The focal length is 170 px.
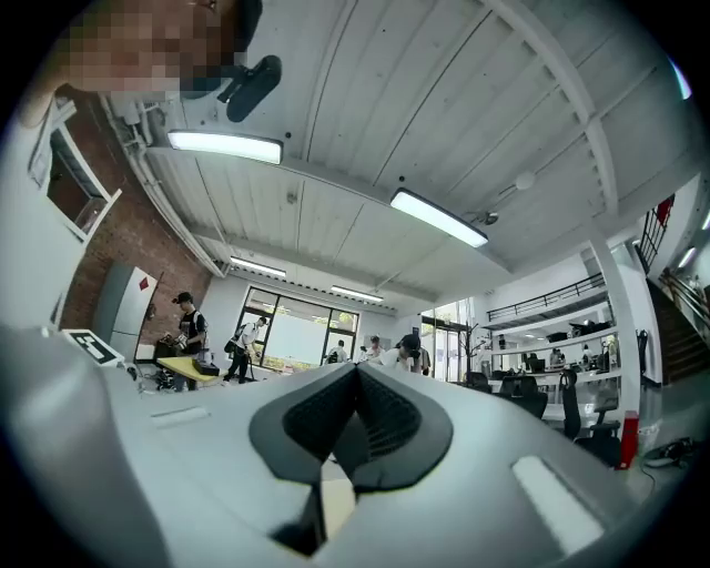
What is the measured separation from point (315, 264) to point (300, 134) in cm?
196.8

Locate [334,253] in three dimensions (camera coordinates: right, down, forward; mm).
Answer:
(-376, -444, 2567)

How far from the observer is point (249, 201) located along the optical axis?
68.15 inches

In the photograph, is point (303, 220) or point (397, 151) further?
point (303, 220)

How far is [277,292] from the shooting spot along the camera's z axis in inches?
164.14

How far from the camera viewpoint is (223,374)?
1249mm

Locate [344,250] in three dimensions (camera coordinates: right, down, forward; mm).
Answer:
(-210, -471, 2445)

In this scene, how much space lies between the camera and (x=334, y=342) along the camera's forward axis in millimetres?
4151

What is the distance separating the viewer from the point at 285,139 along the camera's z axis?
105.2 cm

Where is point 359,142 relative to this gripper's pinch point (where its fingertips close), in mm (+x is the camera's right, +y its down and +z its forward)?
(16, -1119, 960)

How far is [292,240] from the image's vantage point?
2.392 m

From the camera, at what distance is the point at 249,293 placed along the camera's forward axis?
12.948 feet

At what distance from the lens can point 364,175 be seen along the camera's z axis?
1.335 metres

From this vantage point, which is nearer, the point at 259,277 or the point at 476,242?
the point at 476,242

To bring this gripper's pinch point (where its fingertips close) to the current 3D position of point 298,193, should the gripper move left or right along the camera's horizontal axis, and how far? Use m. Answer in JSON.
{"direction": "left", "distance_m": 0.620}

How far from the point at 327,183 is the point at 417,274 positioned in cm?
209.1

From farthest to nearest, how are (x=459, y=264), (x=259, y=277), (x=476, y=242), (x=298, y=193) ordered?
(x=259, y=277) > (x=459, y=264) > (x=298, y=193) > (x=476, y=242)

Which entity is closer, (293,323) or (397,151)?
(397,151)

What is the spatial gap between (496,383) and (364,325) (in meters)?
3.232

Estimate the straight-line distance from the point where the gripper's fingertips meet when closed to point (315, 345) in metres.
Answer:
4.411

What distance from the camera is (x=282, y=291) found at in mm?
4225

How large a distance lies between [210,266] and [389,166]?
4.122 meters

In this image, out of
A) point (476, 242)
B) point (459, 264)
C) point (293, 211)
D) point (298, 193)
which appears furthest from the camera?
point (459, 264)

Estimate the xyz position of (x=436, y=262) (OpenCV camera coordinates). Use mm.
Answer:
(1150, -291, 2345)

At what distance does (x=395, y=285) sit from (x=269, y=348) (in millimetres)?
3367

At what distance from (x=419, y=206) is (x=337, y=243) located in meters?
1.360

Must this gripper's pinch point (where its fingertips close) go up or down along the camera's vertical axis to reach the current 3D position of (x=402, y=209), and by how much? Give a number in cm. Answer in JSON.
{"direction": "up", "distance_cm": 63.2}
